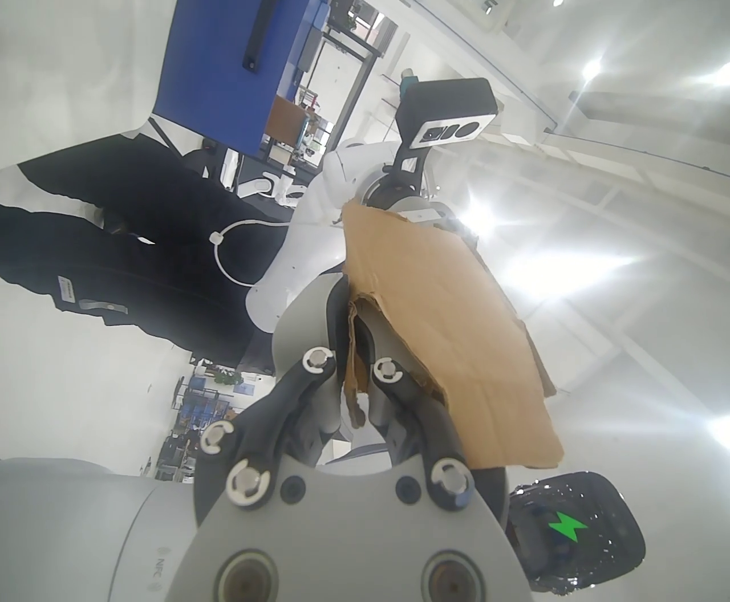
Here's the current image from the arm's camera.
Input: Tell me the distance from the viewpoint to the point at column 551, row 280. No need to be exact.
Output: The camera is 16 ft from the point at column 551, row 280.
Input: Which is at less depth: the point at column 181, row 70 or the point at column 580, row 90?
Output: The point at column 181, row 70, by the look of it.
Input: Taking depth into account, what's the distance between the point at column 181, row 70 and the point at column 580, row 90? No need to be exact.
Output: Best guess: 21 ft.
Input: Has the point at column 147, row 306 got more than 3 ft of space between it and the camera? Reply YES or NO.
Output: NO
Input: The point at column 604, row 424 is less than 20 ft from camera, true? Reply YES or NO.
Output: YES
